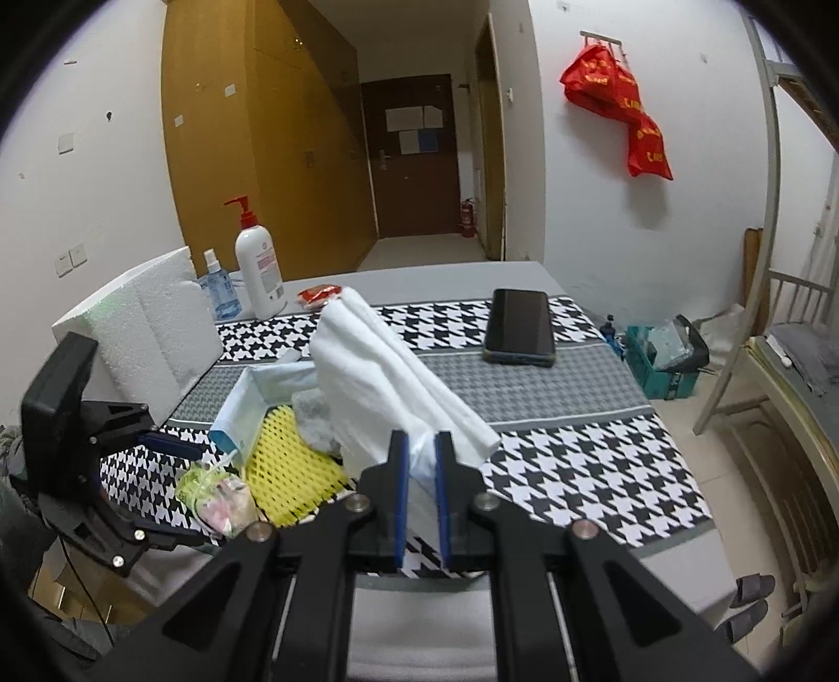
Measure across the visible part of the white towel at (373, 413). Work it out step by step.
Physical size ≈ 5.5 cm
Edge pixels: (342, 445), (424, 364)
Size in the image = √((424 − 342)² + (445 − 364)²) = 115 px
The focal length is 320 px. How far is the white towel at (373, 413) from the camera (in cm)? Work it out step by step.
Distance from the camera = focal length × physical size ÷ size in the image = 320 × 5.5 ÷ 115 = 15.3 cm
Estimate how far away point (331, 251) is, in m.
2.23
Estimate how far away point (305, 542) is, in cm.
6.1
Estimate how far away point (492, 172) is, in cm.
233.0
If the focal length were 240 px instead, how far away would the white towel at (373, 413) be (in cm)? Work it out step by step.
Distance from the camera = focal length × physical size ÷ size in the image = 240 × 5.5 ÷ 115 = 11.5 cm
